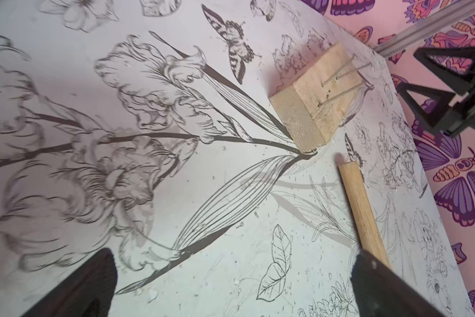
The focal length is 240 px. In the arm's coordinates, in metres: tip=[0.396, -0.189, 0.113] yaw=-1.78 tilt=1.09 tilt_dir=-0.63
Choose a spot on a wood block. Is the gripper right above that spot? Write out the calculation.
Wood block: at (312, 120)
Where the gripper would land: (145, 261)
Error right in the picture ≈ 0.165 m
Error up in the picture ≈ 0.138 m
Picture right, in the arm's axes = (cos(yaw), sin(yaw)) = (cos(-1.78), sin(-1.78)) = (-0.208, -0.978)
Picture up, in the arm's axes = (-sin(yaw), cos(yaw)) = (0.978, -0.208)
Move = error right × picture right + error up × picture up = 0.165 × (-0.208, -0.978) + 0.138 × (0.978, -0.208) = (0.101, -0.190) m
New position = tip + move = (0.396, -0.189) + (0.101, -0.190) = (0.497, -0.379) m
Distance to move = √(0.101² + (-0.190)²) = 0.215 m
Lined up (within 0.02 m)? 0.215 ≥ 0.02, so no
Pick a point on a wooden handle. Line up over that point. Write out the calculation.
Wooden handle: at (353, 182)
Where the gripper would land: (145, 261)
Error right in the picture ≈ 0.270 m
Error up in the picture ≈ 0.089 m
Picture right, in the arm's axes = (cos(yaw), sin(yaw)) = (cos(-1.78), sin(-1.78)) = (-0.208, -0.978)
Picture up, in the arm's axes = (-sin(yaw), cos(yaw)) = (0.978, -0.208)
Move = error right × picture right + error up × picture up = 0.270 × (-0.208, -0.978) + 0.089 × (0.978, -0.208) = (0.031, -0.283) m
New position = tip + move = (0.396, -0.189) + (0.031, -0.283) = (0.427, -0.472) m
Distance to move = √(0.031² + (-0.283)²) = 0.285 m
Lined up before the move (within 0.02 m)? 0.285 ≥ 0.02, so no
